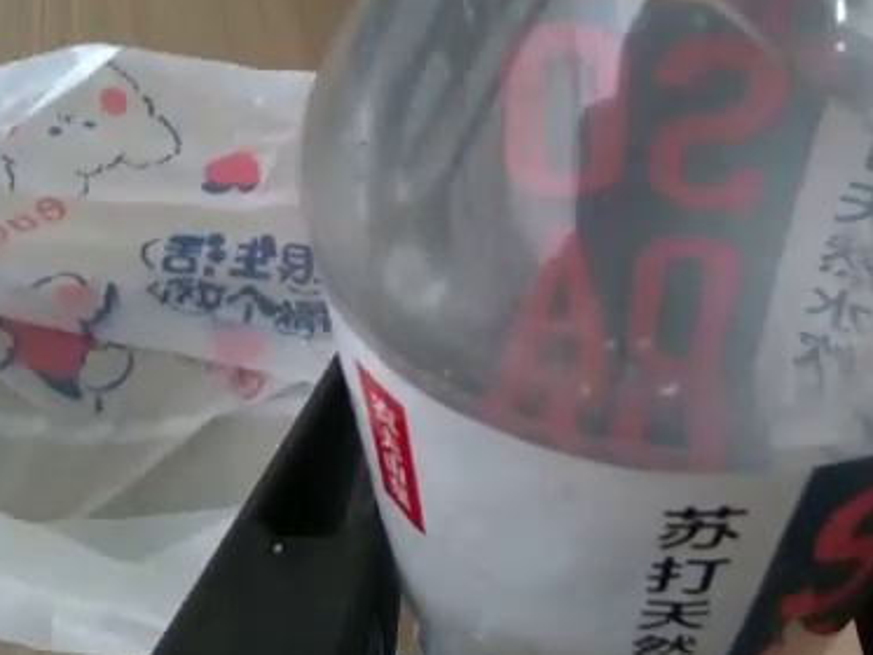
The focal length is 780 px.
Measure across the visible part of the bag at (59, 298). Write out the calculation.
Actual size ≈ 21.6 cm
Endpoints: (59, 52), (59, 649)
Size in the image = 649 − 52 = 597 px
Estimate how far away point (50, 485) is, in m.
0.307
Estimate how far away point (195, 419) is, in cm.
35.0
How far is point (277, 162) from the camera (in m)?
0.362
